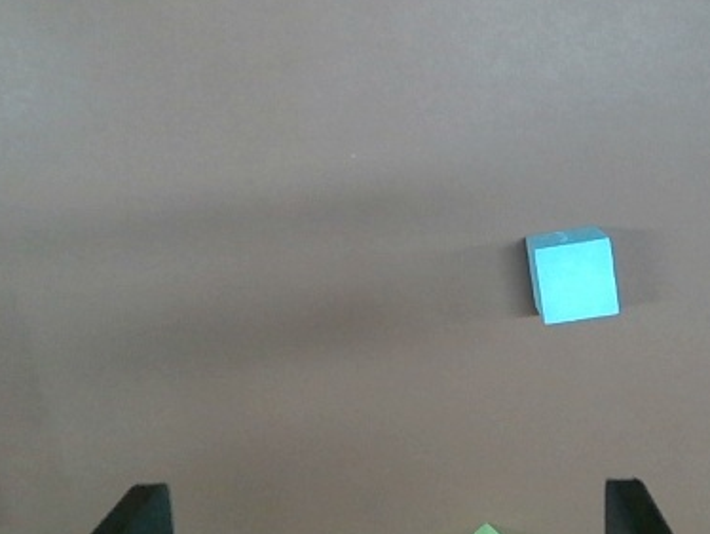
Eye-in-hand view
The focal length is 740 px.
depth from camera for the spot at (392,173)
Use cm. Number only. 60.7
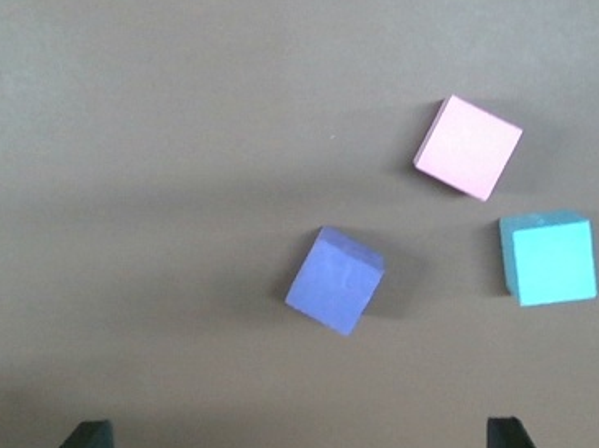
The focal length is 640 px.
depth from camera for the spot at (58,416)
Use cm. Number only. 62.4
